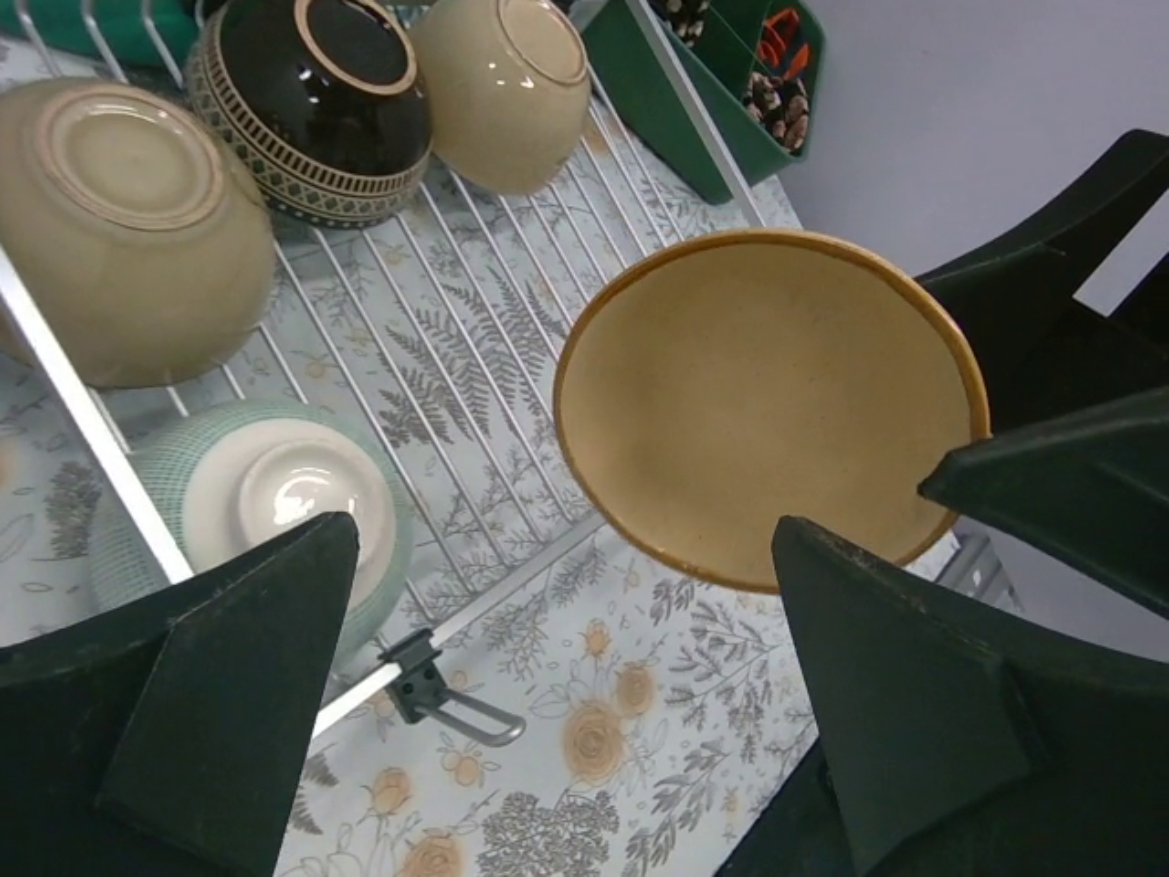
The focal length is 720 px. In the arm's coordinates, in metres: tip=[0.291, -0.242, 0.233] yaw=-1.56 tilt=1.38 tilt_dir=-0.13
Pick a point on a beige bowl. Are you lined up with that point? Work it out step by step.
Beige bowl: at (753, 379)
Where the gripper would land if it went straight down: (260, 660)
Error right in the picture ≈ 0.057 m
Error up in the picture ≈ 0.053 m
Picture right, in the arm's axes = (cos(yaw), sin(yaw)) = (cos(-1.56), sin(-1.56)) = (0.011, -1.000)
Picture up, in the arm's axes = (-sin(yaw), cos(yaw)) = (1.000, 0.011)
Move = error right × picture right + error up × picture up = 0.057 × (0.011, -1.000) + 0.053 × (1.000, 0.011) = (0.054, -0.056) m
New position = tip + move = (0.291, -0.242) + (0.054, -0.056) = (0.345, -0.298) m
Distance to move = √(0.054² + (-0.056)²) = 0.078 m
Lined up (within 0.02 m)? 0.078 ≥ 0.02, so no
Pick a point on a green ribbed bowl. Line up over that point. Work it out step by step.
Green ribbed bowl: at (123, 567)
Where the gripper would land if it went straight down: (260, 660)
Error right in the picture ≈ -0.065 m
Error up in the picture ≈ 0.012 m
Picture right, in the arm's axes = (cos(yaw), sin(yaw)) = (cos(-1.56), sin(-1.56)) = (0.011, -1.000)
Picture up, in the arm's axes = (-sin(yaw), cos(yaw)) = (1.000, 0.011)
Move = error right × picture right + error up × picture up = -0.065 × (0.011, -1.000) + 0.012 × (1.000, 0.011) = (0.011, 0.065) m
New position = tip + move = (0.291, -0.242) + (0.011, 0.065) = (0.302, -0.177) m
Distance to move = √(0.011² + 0.065²) = 0.066 m
Lined up before the move (within 0.02 m)? 0.066 ≥ 0.02, so no
